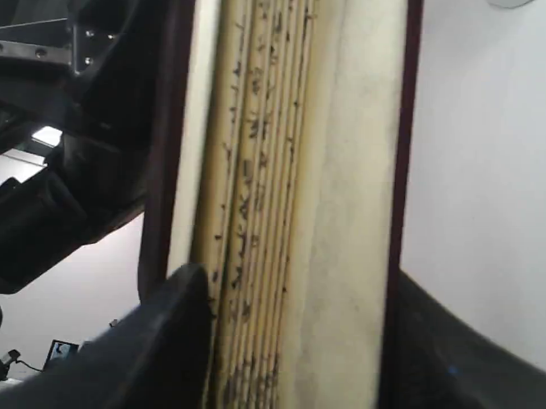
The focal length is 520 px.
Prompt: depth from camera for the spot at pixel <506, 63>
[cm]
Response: 35.5

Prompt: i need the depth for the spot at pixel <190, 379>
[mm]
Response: 101

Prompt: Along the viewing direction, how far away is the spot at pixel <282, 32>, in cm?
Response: 9.7

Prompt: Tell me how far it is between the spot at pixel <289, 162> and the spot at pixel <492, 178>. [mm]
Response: 273

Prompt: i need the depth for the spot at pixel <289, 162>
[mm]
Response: 99

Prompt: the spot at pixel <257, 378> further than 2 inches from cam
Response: yep

